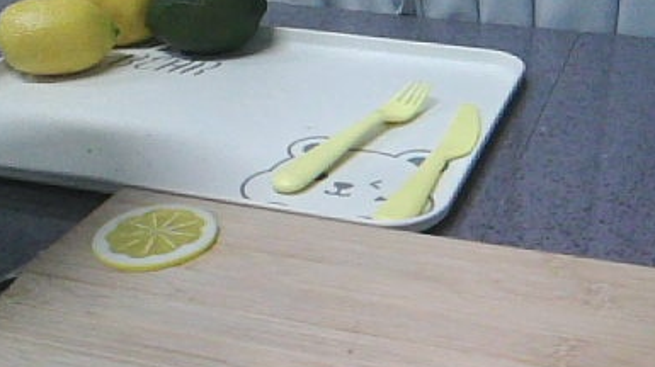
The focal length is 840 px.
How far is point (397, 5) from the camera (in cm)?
75.4
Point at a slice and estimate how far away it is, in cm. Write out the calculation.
Location: (150, 238)
Opposite edges: (92, 246), (216, 228)
Size in pixels = sqrt((216 - 92)^2 + (246 - 228)^2) = 125 px
True size: about 5.8 cm
Depth = focal length * true size / size in pixels = 840 * 5.8 / 125 = 39.0 cm
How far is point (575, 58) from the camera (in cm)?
66.0
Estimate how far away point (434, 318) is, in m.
0.365
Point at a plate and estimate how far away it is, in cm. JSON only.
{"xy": [165, 121], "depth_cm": 55.6}
